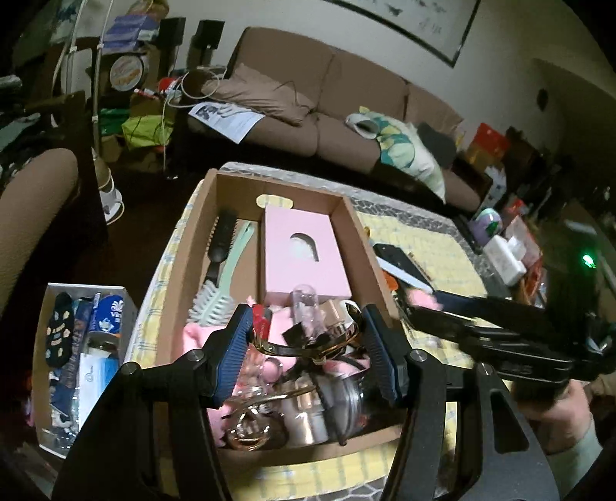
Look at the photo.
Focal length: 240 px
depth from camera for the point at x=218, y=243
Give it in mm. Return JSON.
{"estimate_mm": 329}
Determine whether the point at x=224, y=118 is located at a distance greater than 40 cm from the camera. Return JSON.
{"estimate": true}
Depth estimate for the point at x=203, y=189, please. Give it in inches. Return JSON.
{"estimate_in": 11.4}
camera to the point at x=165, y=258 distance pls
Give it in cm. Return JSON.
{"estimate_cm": 30.7}
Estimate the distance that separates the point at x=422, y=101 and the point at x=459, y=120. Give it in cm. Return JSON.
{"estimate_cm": 39.3}
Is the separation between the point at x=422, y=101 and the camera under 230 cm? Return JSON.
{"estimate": true}
